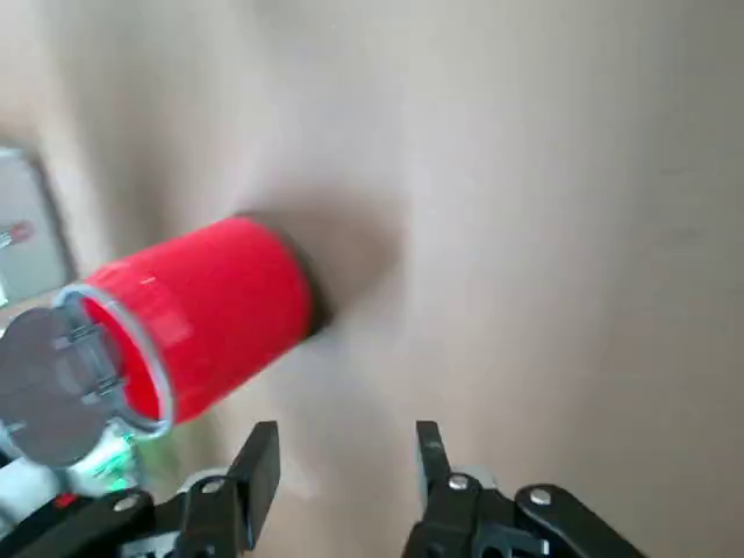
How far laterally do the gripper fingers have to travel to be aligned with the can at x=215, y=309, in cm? left by 14.3
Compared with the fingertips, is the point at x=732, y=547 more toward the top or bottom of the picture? bottom
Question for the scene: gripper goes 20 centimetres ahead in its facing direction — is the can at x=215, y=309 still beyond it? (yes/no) yes
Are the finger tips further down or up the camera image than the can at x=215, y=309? down
